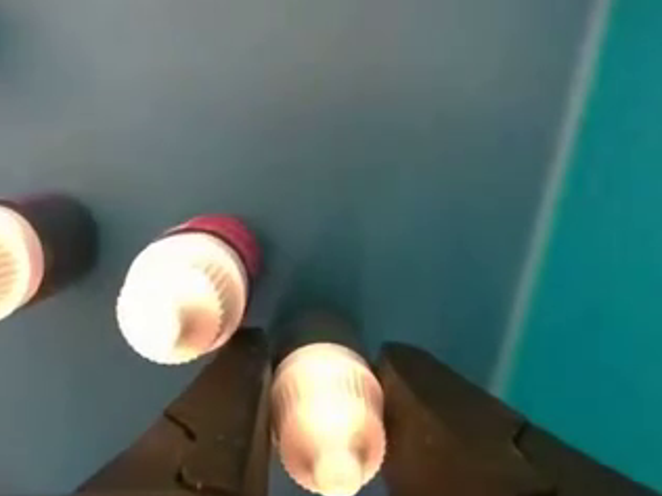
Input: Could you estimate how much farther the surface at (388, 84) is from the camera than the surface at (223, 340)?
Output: It's 0.030 meters farther away.
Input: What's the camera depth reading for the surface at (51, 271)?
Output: Roughly 0.110 meters.
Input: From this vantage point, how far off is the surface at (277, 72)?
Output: Its depth is about 0.124 meters.
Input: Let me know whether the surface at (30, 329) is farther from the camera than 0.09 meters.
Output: Yes.
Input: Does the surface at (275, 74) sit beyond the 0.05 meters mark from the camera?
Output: Yes.
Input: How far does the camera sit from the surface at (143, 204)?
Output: It's 0.128 meters away.
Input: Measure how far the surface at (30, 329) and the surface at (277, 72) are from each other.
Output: My estimate is 0.071 meters.
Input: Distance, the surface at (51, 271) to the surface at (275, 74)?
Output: Roughly 0.053 meters in a straight line.
